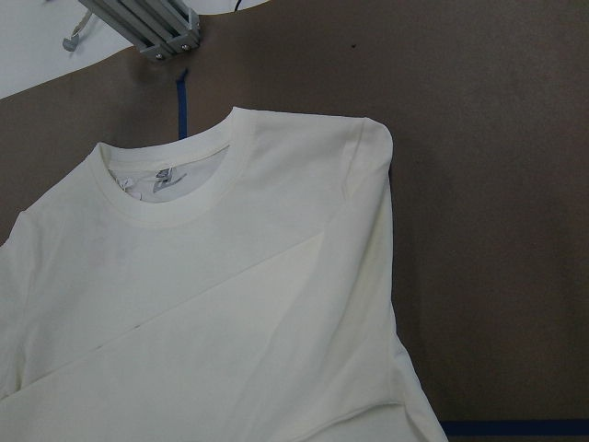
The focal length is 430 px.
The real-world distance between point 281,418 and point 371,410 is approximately 7.3 cm.
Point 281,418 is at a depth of 34.2 cm.
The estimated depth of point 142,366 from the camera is 40.5 cm.
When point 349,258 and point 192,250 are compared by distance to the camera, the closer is point 349,258.
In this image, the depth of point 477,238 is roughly 32.2 cm.
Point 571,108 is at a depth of 31.5 cm.
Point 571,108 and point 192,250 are 33.8 cm apart.
